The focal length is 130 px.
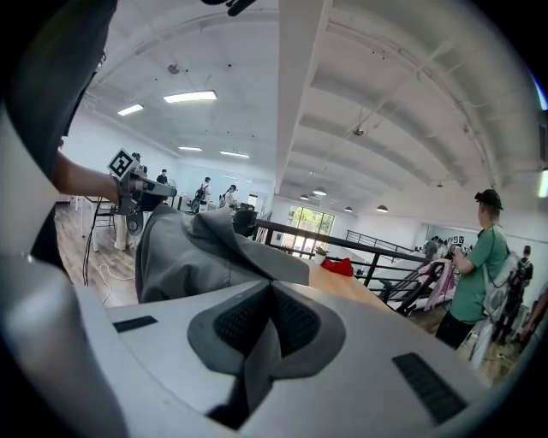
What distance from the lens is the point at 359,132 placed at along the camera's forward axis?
1.842m

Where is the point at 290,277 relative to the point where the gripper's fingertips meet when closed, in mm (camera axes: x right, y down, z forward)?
(31, 31, 67)

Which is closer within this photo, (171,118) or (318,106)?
(318,106)

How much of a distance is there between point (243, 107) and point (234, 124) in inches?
42.96

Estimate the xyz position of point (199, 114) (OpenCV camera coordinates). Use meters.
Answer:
(-2.436, -3.438, 3.241)

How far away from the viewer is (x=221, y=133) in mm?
4586

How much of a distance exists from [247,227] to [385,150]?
14.996 ft

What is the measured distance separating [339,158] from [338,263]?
4827 millimetres

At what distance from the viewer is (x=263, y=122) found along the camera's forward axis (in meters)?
3.502

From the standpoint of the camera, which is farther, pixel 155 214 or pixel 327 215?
pixel 327 215

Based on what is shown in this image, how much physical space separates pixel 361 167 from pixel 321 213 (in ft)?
9.922

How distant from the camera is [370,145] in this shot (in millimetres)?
3062

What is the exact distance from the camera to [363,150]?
3.420 metres

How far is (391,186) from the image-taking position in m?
4.688

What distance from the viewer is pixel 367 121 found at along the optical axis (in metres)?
2.225

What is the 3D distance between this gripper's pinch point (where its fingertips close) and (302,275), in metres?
0.111

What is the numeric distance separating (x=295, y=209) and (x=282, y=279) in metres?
6.595

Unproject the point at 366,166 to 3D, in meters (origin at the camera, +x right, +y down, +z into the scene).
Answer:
(3.712, -2.070, 4.313)

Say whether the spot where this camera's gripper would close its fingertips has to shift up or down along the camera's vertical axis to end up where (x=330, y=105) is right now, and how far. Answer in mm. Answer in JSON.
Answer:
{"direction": "up", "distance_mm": 2600}

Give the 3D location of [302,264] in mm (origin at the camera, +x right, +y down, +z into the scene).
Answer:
(50, 80, 212)

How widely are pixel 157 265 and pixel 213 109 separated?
15.469 feet

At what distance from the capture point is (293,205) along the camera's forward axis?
6641mm

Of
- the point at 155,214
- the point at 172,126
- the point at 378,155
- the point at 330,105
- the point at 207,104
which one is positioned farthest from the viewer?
the point at 172,126

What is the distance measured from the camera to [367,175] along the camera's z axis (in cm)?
457.4

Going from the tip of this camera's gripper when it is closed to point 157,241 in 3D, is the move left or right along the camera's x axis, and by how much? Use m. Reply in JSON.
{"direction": "left", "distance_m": 0.165}

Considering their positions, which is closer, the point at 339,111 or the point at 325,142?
the point at 339,111

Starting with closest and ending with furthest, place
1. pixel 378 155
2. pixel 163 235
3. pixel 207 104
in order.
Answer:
pixel 163 235, pixel 207 104, pixel 378 155
